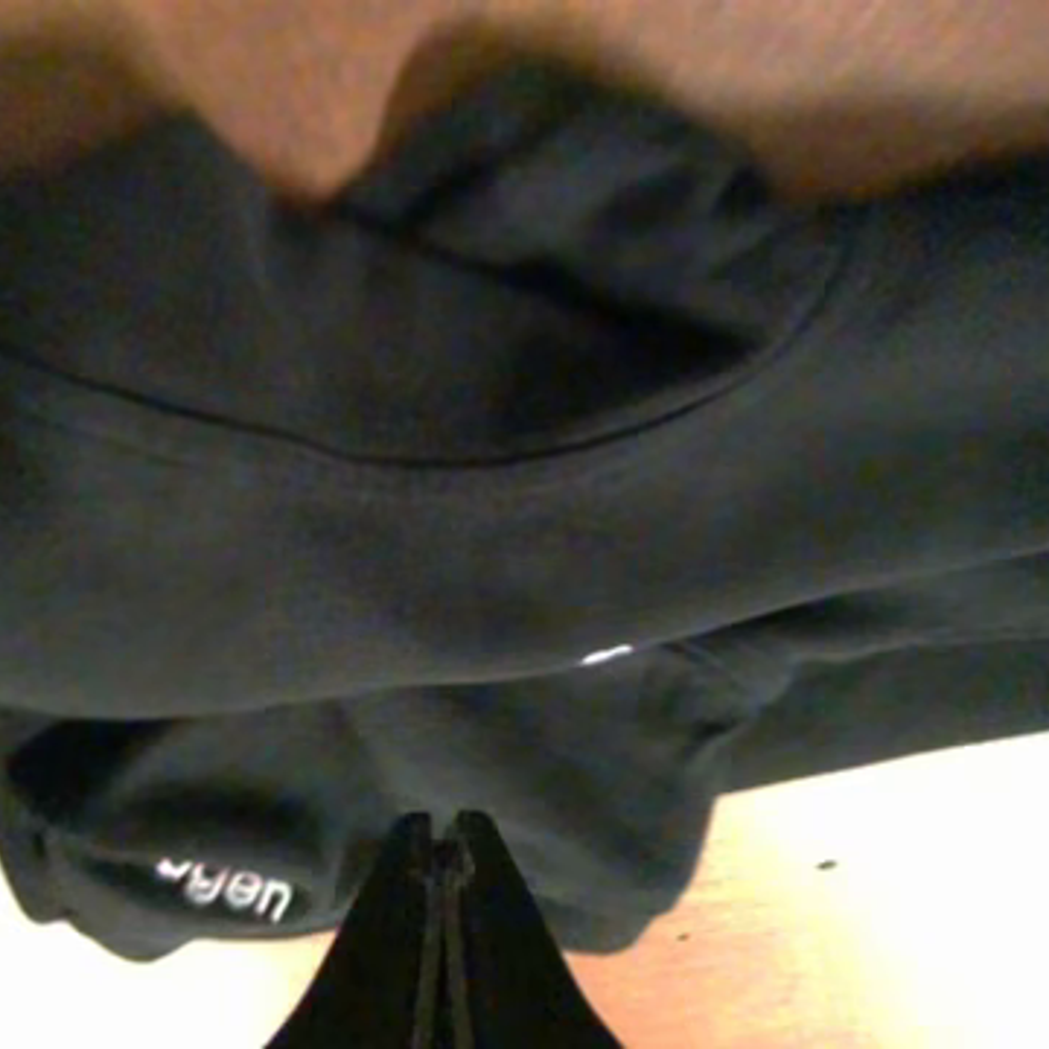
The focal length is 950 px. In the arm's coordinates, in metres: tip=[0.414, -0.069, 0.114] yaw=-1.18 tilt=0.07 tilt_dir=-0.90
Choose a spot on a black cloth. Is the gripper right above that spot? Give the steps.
Black cloth: pixel (531, 490)
Spot straight below the gripper: (419, 550)
Error right in the picture ≈ 0.020 m
Error up in the picture ≈ 0.007 m
Picture right, in the arm's axes = (cos(yaw), sin(yaw)) = (cos(-1.18), sin(-1.18)) = (0.381, -0.925)
Picture up, in the arm's axes = (-sin(yaw), cos(yaw)) = (0.925, 0.381)
Move = error right × picture right + error up × picture up = 0.020 × (0.381, -0.925) + 0.007 × (0.925, 0.381) = (0.014, -0.016) m
Target = tip + move = (0.414, -0.069) + (0.014, -0.016) = (0.428, -0.085) m
Length of the move = √(0.014² + (-0.016)²) = 0.021 m
Lined up (within 0.02 m)? 0.021 ≥ 0.02, so no
